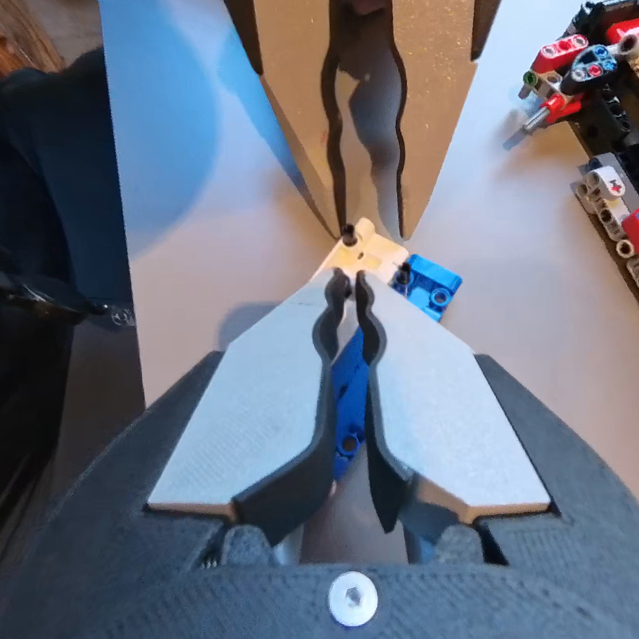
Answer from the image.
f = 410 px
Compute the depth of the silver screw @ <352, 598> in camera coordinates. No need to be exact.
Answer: Around 53 mm.
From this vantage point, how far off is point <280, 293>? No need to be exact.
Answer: Around 170 mm.
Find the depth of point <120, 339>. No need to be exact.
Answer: Around 253 mm.
